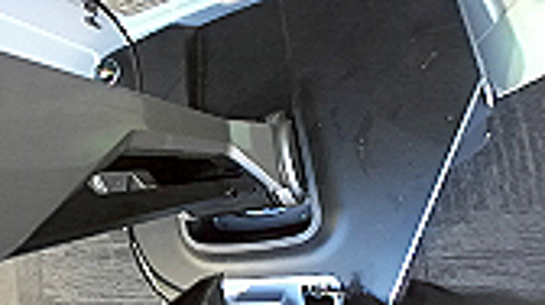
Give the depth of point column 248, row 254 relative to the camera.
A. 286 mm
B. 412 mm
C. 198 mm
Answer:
B
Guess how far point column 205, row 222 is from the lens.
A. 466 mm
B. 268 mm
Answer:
A
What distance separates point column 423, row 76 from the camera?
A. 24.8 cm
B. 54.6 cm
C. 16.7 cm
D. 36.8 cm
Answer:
D
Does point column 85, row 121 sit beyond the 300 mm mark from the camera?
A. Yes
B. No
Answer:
B
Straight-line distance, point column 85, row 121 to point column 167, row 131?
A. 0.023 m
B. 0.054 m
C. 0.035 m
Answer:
B
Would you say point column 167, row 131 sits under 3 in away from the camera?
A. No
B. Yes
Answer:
A
